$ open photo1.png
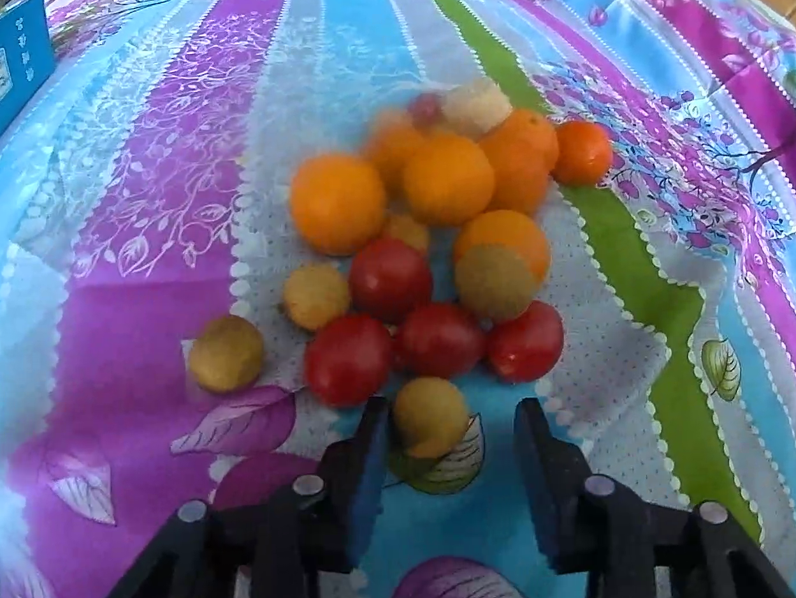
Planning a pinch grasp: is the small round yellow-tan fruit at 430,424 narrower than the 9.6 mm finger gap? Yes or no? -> No
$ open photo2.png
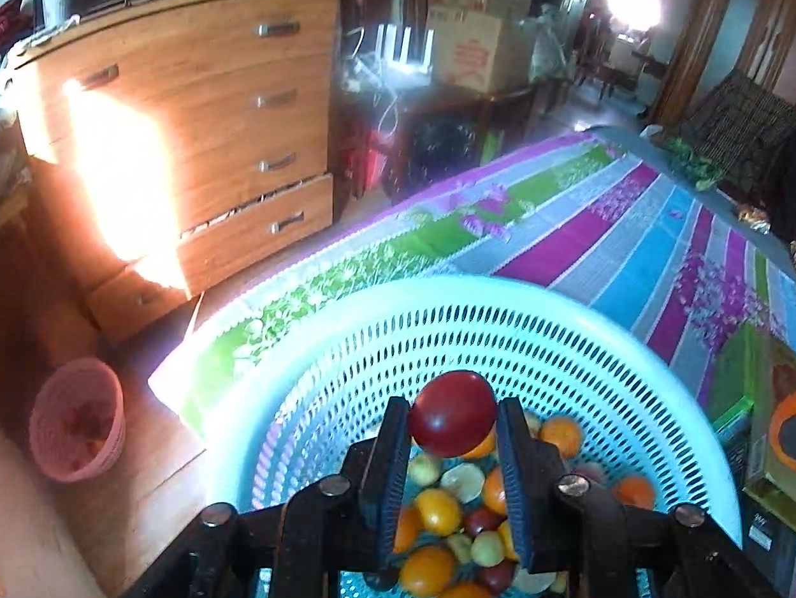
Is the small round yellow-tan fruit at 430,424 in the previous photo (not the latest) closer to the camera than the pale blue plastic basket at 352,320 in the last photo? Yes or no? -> Yes
